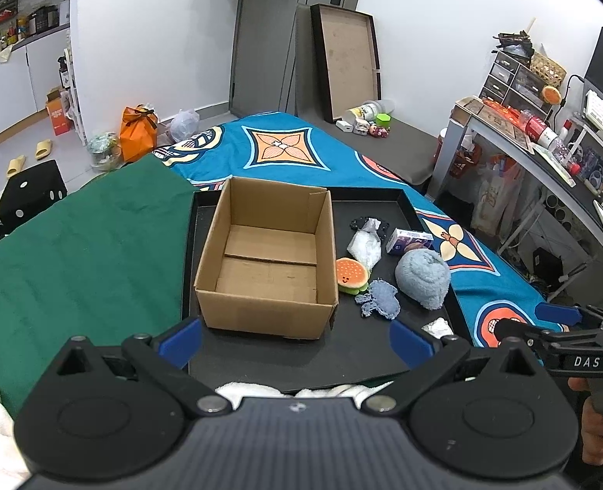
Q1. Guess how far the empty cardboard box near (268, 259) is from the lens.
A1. 41.2 cm

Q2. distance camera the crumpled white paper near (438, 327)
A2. 36.5 cm

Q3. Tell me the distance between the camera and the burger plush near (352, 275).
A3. 39.6 cm

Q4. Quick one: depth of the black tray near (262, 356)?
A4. 33.0 cm

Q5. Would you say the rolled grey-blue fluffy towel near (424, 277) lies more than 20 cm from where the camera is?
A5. Yes

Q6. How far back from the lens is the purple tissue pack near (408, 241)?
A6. 44.1 cm

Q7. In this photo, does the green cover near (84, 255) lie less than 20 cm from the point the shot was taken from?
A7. No

